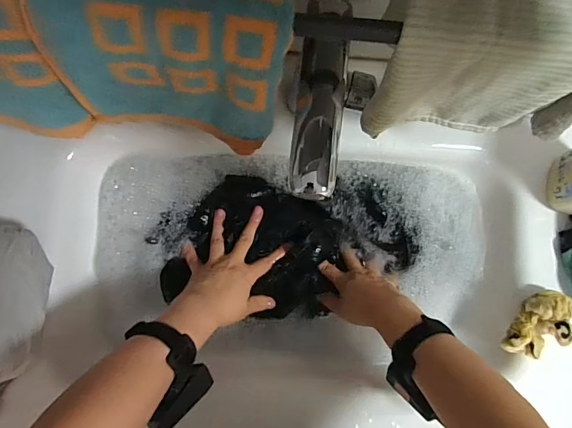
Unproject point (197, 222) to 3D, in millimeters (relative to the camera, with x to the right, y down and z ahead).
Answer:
(-119, 11, 564)

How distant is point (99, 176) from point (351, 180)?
32.9 centimetres

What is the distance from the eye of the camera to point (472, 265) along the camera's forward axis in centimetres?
56.2

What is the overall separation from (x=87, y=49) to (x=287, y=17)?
13.3 cm

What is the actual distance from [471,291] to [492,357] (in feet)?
0.29

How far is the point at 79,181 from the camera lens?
1.731 feet

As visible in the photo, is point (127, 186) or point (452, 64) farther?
point (127, 186)

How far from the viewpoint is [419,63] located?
0.974 feet

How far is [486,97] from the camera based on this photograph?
33.9cm

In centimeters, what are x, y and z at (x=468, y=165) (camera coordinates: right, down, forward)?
(25.4, -6.8, 56.2)

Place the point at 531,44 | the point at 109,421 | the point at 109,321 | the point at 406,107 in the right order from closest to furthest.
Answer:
the point at 531,44 < the point at 109,421 < the point at 406,107 < the point at 109,321

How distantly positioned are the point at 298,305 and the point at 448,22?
0.39m

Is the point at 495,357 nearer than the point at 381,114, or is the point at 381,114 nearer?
the point at 381,114

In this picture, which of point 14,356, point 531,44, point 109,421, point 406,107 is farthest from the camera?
point 14,356

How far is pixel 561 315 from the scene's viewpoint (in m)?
0.47

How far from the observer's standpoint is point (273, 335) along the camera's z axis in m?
0.54

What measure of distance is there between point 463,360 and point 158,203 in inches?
15.72

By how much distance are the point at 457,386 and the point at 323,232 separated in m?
0.25

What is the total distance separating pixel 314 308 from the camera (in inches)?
22.01

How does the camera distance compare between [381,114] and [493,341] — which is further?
[493,341]

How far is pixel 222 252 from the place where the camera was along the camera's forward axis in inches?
21.19

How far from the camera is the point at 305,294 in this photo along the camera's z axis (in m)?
0.55

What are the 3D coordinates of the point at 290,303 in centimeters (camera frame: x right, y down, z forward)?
(0.6, 11.8, 54.8)
